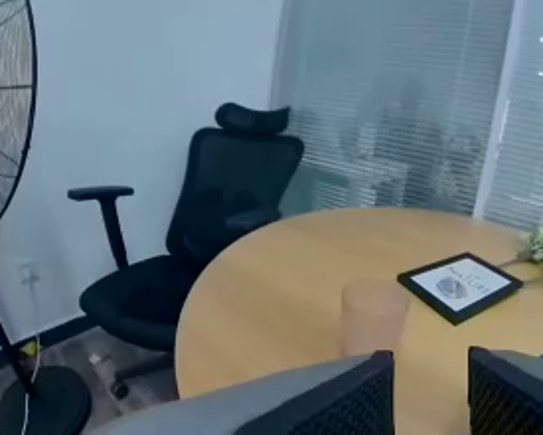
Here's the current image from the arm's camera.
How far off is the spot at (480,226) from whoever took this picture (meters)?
0.745 m
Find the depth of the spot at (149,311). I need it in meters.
0.927 m
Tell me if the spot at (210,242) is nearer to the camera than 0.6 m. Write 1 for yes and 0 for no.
0
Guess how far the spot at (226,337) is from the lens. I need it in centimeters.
40.5 cm
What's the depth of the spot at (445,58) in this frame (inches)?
32.3 in
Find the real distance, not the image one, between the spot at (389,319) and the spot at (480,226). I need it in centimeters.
68.4 cm
